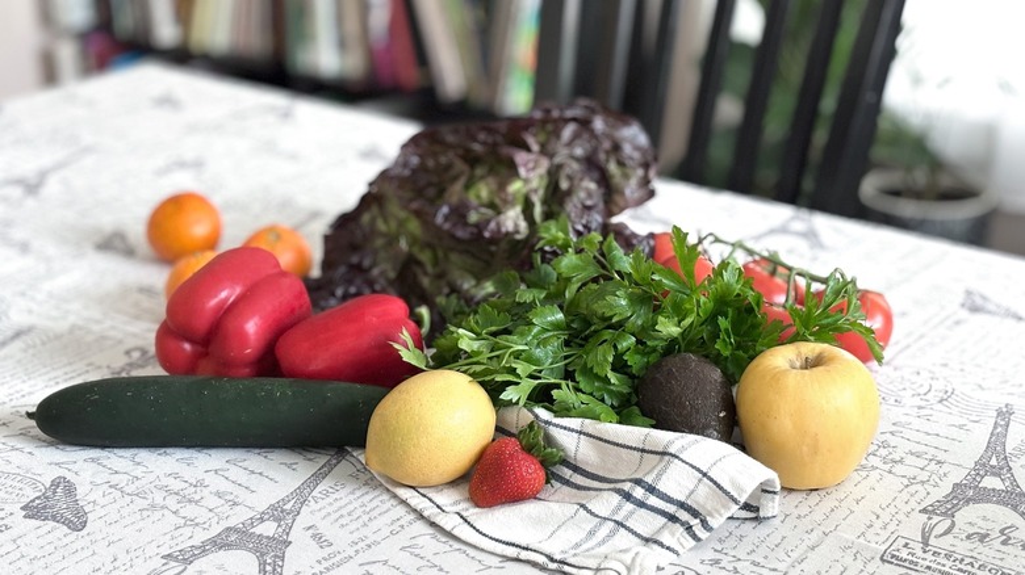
Query: Depth estimate for the cucumber at pixel (209, 412), please.
A) 96.1 cm B) 210.9 cm
Result: A
Query: Work out how far the red bell pepper at pixel (231, 317) is from the camera's viewpoint.
A) 100.2 cm B) 218.8 cm
Result: A
Query: What's the z-distance of point (322, 448) from the camera?
A) 303.3 cm B) 98.1 cm C) 172.4 cm D) 533.4 cm
Result: B
